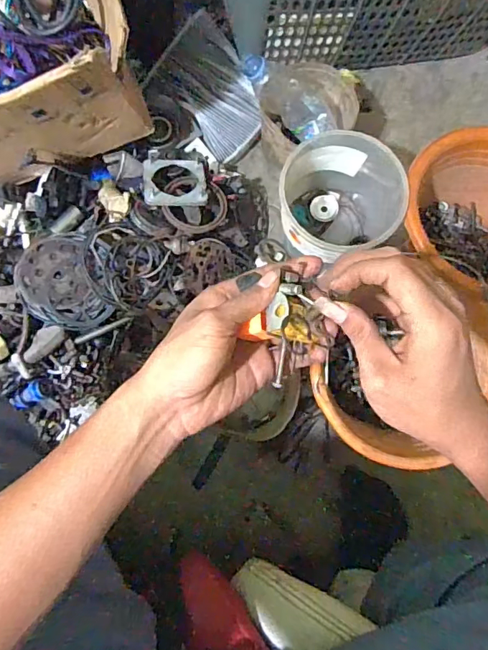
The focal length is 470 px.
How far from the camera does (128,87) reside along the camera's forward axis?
0.59 metres

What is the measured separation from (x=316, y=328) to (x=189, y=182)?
0.42m

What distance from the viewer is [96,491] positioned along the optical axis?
12.39 inches

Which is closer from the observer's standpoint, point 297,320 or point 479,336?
point 297,320

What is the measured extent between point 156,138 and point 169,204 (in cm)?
17.8

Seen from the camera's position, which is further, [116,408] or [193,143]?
[193,143]

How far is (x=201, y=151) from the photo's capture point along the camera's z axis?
76.4 cm

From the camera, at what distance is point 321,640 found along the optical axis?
495 mm

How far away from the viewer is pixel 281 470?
2.343ft

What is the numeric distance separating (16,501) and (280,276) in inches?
8.80

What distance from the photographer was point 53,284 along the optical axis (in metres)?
0.63

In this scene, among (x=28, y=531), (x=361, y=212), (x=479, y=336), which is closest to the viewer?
(x=28, y=531)

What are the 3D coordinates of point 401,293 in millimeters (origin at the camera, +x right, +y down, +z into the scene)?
(96, -21, 281)

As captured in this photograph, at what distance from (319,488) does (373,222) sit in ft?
1.38

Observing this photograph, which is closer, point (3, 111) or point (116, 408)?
point (116, 408)

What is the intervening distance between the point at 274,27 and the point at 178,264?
1.215ft

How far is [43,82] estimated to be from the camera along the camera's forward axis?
49.5 cm

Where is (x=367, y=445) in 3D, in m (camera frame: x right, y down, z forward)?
(0.152, 0.144, 0.583)

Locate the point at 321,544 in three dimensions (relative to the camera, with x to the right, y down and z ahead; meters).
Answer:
(0.108, 0.301, 0.680)

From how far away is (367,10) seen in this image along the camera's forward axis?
0.62 m

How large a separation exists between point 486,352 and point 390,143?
0.40 m

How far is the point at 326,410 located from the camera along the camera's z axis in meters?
0.58

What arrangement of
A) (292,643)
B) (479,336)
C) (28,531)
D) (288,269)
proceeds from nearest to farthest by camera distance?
(28,531) → (288,269) → (292,643) → (479,336)
